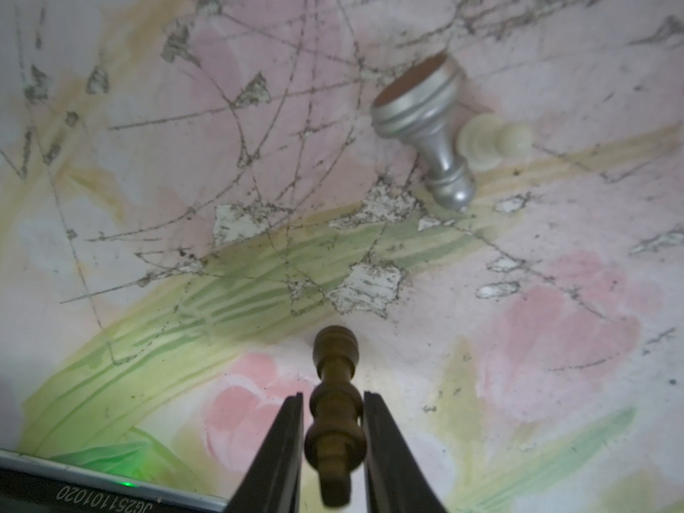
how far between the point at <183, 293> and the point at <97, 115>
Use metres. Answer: 0.06 metres
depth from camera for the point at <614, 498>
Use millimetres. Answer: 146 millimetres
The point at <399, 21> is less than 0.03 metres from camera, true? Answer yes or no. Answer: no
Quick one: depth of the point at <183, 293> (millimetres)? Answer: 110 millimetres
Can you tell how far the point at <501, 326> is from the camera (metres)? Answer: 0.11 metres
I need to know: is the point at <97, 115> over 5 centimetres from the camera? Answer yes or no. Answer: yes
